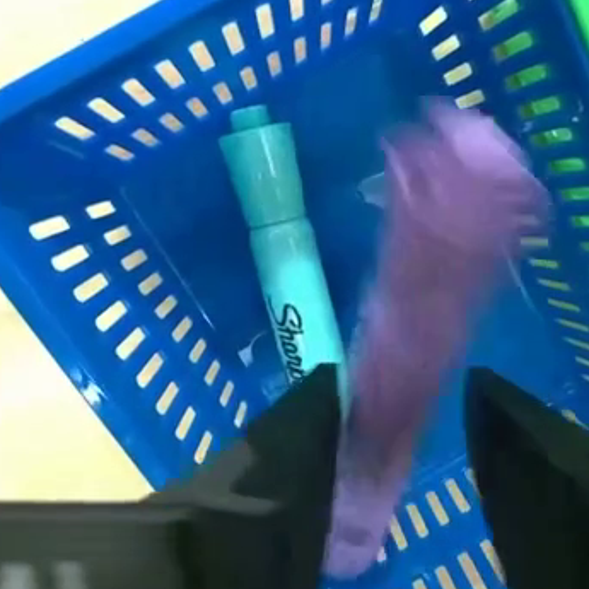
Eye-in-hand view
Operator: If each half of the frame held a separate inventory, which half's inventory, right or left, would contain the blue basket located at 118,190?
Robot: left
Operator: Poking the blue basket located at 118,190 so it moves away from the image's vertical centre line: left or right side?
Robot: right
